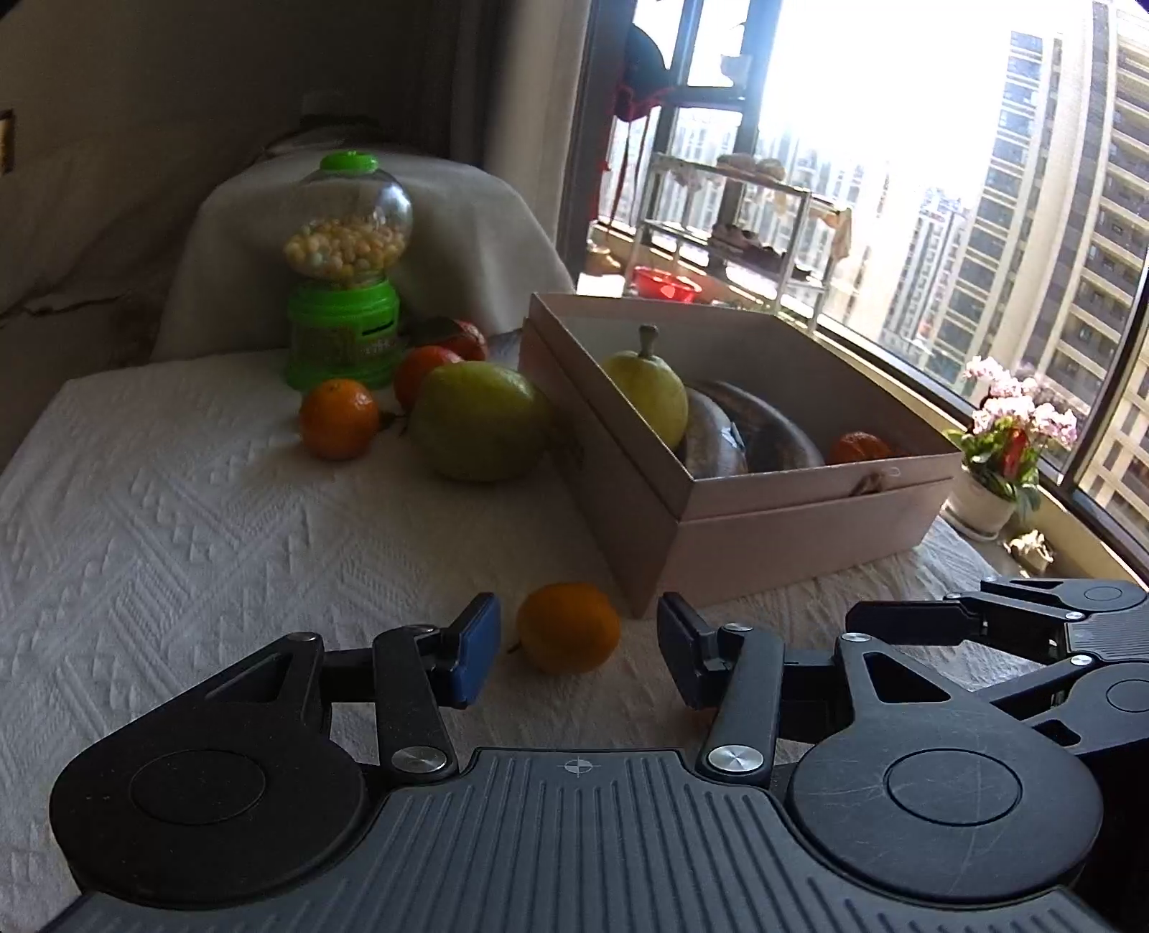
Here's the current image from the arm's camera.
Operator: How wide is the green fruit from the gripper's point of view? Use a full sentence.
Robot: A gripper closing on the green fruit needs an opening of about 6.6 cm.
Operator: To grasp the orange, what opening width is needed? Use a full sentence.
Robot: The width across the orange works out to 3.5 cm.
Operator: From where the camera stands, is the orange or the green fruit closer? Use a full sentence.
Robot: Depth-wise, of the orange and the green fruit, the nearer is the orange.
Operator: Depth check: which is nearer the camera, the desk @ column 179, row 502 or the candy dispenser? Use a full sentence.
Robot: Comparing how far the desk and the candy dispenser are from the camera, the nearer is the desk.
